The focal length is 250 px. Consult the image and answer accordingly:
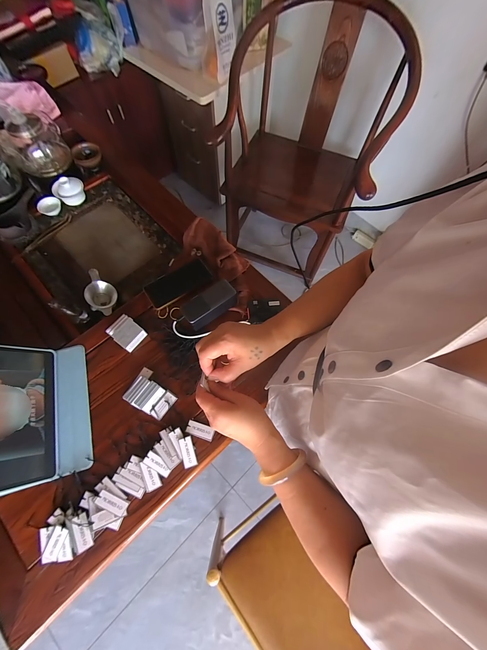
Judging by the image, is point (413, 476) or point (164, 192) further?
point (164, 192)

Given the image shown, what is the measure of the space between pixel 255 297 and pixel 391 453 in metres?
0.498

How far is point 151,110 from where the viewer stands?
1446 mm

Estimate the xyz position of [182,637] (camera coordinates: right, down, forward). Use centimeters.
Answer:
(-25.8, 131.3, 94.6)

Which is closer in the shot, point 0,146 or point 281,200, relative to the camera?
point 0,146

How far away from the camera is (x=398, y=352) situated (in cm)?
19.2

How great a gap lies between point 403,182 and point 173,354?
142.0 cm

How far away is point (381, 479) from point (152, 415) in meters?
0.466

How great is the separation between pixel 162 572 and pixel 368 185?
1752 millimetres

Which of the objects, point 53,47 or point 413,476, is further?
point 53,47

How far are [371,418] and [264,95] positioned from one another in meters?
1.571

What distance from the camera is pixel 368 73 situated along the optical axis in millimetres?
1137

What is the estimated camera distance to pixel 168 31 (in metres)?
1.114

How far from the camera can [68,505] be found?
0.445 metres

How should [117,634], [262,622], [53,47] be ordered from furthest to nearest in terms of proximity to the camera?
1. [53,47]
2. [117,634]
3. [262,622]

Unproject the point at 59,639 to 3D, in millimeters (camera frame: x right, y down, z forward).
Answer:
(-805, 1382, 989)

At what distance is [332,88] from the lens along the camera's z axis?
1.166 meters

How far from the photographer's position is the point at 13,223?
74.2 cm

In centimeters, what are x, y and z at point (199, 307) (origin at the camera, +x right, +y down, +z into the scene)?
(-10.1, -3.4, 57.1)

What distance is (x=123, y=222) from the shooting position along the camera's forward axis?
79.2cm

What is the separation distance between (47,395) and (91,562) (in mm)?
334

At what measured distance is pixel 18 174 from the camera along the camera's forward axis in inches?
33.30

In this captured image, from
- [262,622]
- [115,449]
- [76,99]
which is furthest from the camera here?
[76,99]
